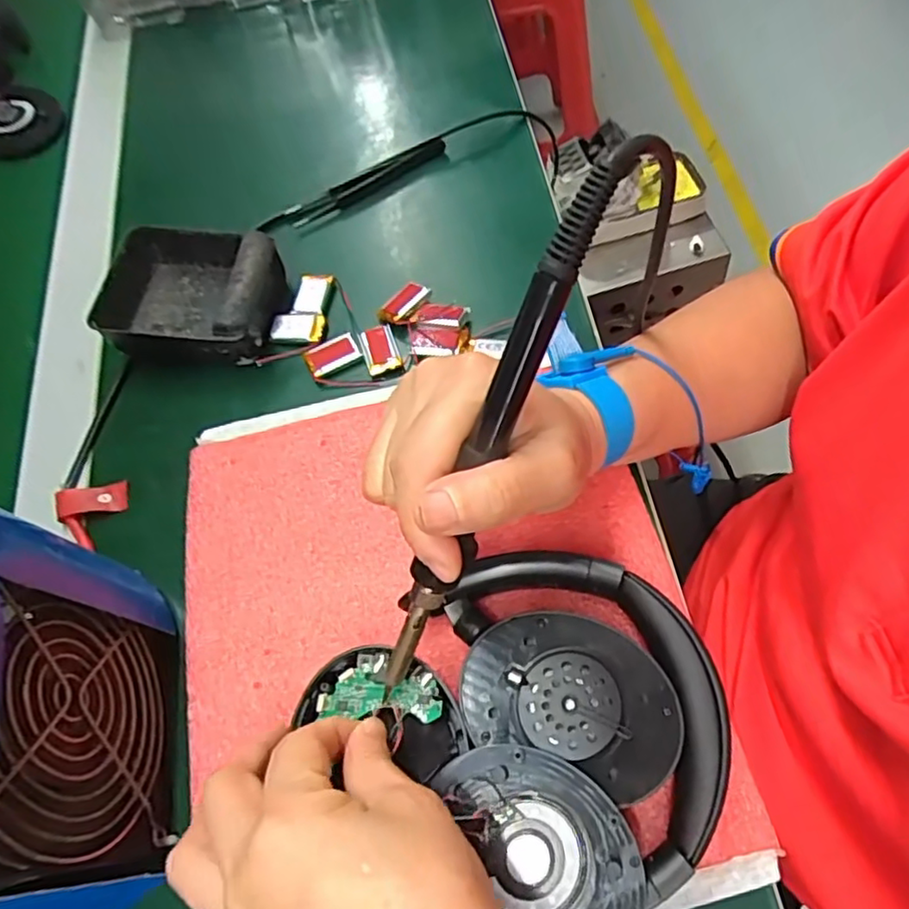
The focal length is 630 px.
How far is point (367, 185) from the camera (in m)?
0.438
